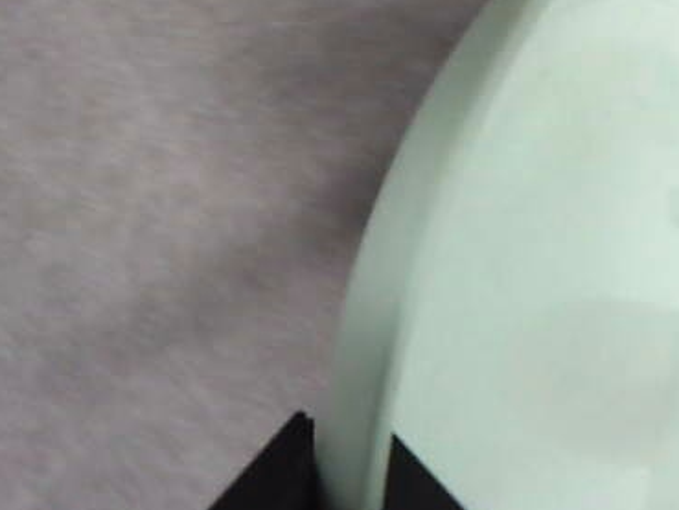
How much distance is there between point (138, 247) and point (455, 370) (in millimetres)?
113

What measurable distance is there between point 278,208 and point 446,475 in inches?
4.35

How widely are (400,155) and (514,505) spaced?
0.280 ft

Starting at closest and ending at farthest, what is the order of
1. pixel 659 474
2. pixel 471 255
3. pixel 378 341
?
pixel 378 341 → pixel 471 255 → pixel 659 474

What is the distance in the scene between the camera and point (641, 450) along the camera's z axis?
0.631ft

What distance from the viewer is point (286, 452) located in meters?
0.110

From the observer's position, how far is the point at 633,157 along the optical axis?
161mm

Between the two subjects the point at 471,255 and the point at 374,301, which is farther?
the point at 471,255

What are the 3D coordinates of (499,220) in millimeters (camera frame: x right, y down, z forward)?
(27, -6, 142)

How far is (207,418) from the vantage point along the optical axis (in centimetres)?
23.9

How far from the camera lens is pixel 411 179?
9.9cm

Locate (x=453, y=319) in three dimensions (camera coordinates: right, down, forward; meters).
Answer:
(0.019, 0.011, 0.137)

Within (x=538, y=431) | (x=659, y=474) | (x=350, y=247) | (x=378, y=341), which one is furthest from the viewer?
(x=350, y=247)

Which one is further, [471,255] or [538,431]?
[538,431]

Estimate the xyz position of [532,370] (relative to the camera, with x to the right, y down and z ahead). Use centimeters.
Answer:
(3.6, 2.1, 15.5)

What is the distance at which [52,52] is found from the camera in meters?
0.206

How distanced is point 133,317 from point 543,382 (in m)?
0.116

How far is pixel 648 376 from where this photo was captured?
18.6cm

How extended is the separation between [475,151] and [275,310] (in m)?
0.116

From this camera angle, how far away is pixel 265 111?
0.225 meters

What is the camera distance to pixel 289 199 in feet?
0.763

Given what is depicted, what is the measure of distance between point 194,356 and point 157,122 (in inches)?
2.59

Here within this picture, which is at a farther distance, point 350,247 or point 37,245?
point 350,247
